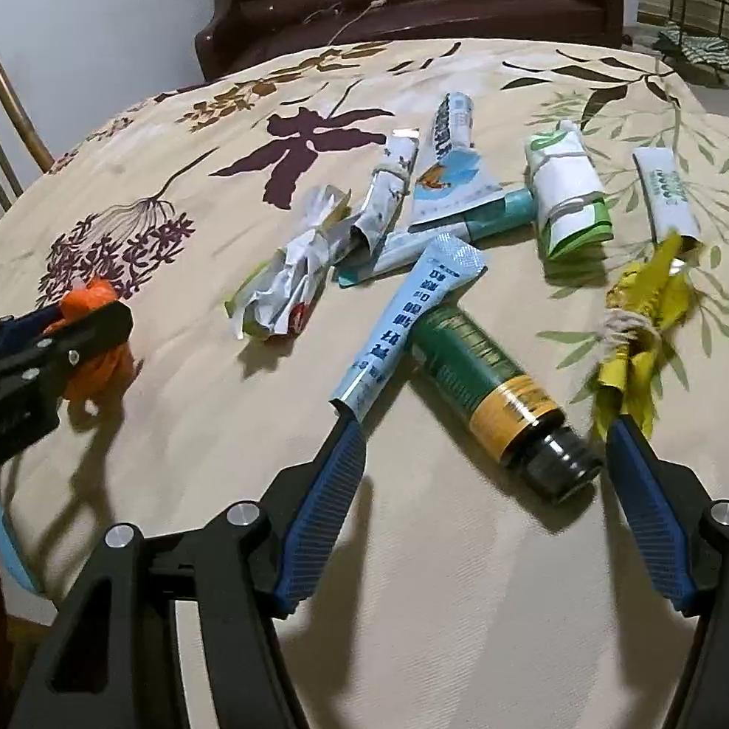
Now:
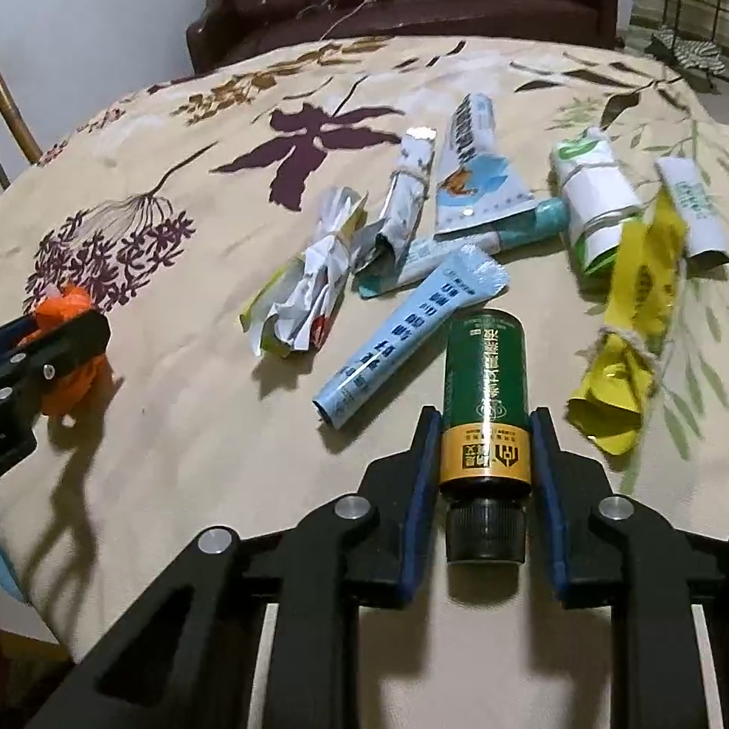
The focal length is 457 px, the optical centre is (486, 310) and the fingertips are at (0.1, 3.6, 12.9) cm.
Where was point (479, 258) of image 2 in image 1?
[456, 245]
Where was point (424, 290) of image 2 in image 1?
[415, 277]
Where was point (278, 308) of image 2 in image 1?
[259, 296]
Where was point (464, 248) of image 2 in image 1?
[439, 237]
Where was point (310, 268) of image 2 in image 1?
[290, 260]
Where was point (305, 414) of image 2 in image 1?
[286, 396]
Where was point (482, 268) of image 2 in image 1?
[460, 253]
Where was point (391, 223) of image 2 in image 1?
[366, 217]
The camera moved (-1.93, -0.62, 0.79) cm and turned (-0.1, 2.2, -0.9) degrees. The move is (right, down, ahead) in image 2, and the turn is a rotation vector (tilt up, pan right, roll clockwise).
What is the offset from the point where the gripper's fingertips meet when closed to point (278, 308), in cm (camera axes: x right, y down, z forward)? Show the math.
Same point in image 1: (259, 296)
Lens distortion: too large to triangulate
Depth ~ 14.2 cm
Right of the camera ~ -7.0 cm
Down from the camera ~ -0.1 cm
Offset = (right, down, depth) - fingertips = (-7.0, -0.1, 14.2) - (0.1, 3.6, 12.9) = (-7.1, -3.7, 1.3) cm
Would closing now pinch that exact spot? no
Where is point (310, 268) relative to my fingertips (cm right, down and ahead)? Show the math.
Same point in image 1: (290, 260)
Lens distortion: too large to triangulate
Depth ~ 15.8 cm
Right of the camera ~ -6.5 cm
Down from the camera ~ -1.5 cm
Offset = (right, down, depth) - fingertips = (-6.5, -1.5, 15.8) - (0.1, 3.6, 12.9) = (-6.6, -5.1, 2.9) cm
Would closing now pinch that exact spot? no
